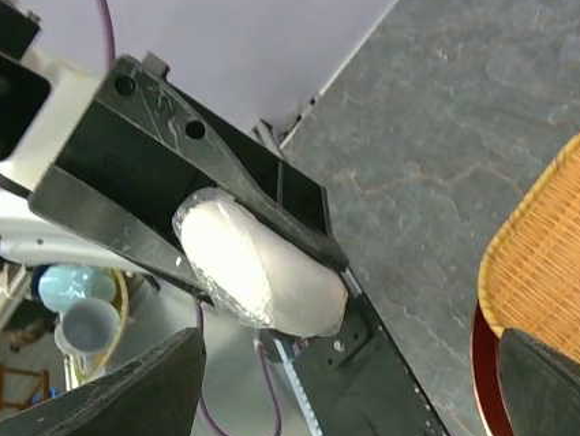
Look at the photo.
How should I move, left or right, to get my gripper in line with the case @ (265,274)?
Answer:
Left
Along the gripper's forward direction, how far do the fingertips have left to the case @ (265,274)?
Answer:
1.0 inches
